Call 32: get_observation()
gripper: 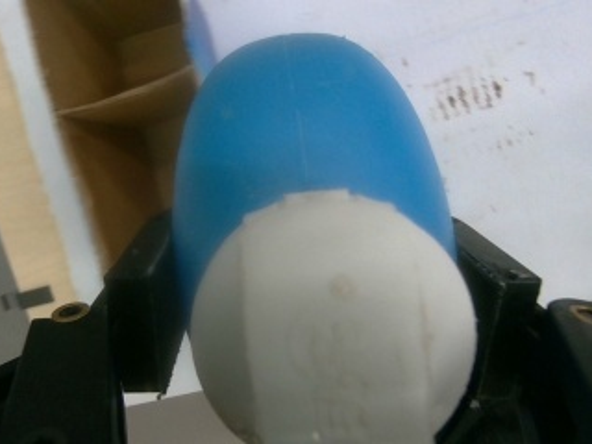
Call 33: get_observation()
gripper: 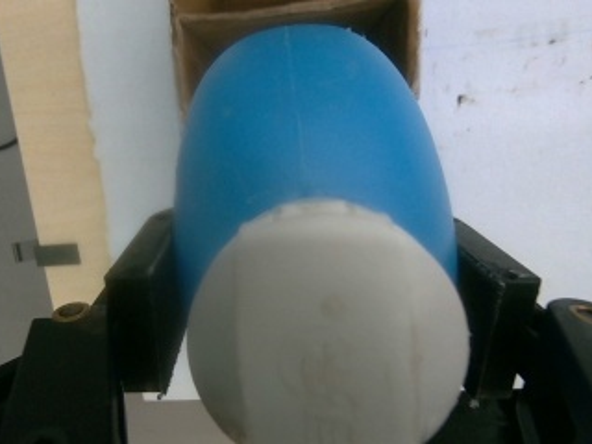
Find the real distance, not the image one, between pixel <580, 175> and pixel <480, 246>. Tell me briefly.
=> The distance is about 31.8 cm.
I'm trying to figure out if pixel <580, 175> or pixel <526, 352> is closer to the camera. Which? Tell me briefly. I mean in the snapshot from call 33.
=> Closer: pixel <526, 352>
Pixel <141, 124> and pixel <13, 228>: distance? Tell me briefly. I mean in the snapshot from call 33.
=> That's roughly 93.4 cm.
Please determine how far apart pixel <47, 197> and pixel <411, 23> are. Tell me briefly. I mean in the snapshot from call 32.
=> They're about 42.7 cm apart.
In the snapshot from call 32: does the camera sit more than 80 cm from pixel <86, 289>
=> no
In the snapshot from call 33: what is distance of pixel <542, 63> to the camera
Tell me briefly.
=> Estimated at 32.4 cm.
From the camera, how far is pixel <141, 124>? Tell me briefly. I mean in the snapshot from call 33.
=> 33.7 cm.
